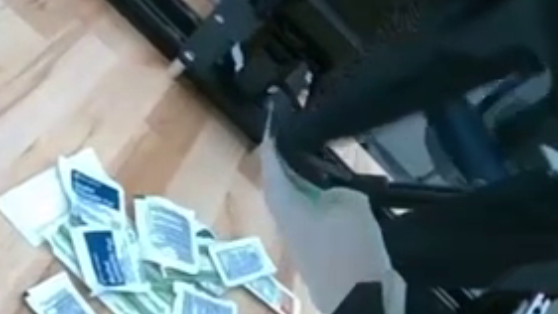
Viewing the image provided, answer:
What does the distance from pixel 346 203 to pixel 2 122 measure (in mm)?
334

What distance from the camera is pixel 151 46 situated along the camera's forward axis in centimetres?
58.5

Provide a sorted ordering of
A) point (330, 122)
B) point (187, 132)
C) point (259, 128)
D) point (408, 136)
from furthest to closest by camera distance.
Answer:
point (408, 136) > point (259, 128) > point (187, 132) > point (330, 122)

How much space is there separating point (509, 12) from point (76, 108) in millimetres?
385

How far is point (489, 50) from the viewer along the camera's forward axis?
0.408 feet

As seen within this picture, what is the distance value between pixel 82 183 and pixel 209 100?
0.204 m

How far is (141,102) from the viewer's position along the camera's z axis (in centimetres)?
52.4

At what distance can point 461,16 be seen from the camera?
130mm

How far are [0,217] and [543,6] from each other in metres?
0.319

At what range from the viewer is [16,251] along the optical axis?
35.4cm

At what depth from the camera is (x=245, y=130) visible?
603 millimetres

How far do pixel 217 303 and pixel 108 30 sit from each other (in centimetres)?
25.0

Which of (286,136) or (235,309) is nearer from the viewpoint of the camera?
(286,136)

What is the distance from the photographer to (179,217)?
468 millimetres

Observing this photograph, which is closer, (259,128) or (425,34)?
(425,34)

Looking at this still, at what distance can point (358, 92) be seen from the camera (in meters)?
0.129

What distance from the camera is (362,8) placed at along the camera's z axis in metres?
0.536

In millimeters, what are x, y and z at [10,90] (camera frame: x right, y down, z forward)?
(-170, -41, 427)

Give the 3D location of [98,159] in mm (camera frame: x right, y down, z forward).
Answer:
(-121, 3, 446)

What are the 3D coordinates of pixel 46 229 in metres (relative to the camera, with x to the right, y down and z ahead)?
(-0.132, 0.042, 0.377)

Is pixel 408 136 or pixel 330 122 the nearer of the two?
pixel 330 122

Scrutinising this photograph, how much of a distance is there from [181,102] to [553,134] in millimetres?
2281

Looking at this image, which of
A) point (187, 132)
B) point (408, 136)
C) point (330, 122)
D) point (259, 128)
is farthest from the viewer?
point (408, 136)
